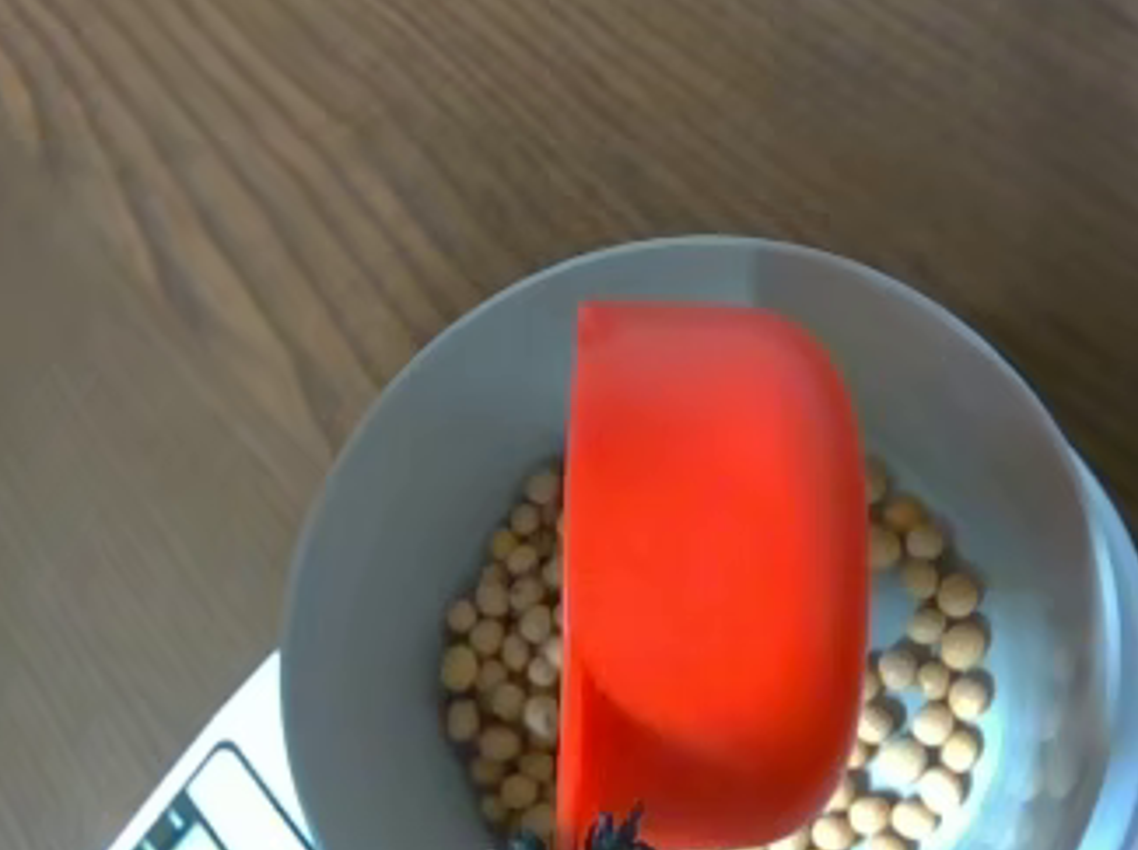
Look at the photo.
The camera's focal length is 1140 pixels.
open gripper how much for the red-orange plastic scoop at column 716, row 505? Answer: about 3.0 cm
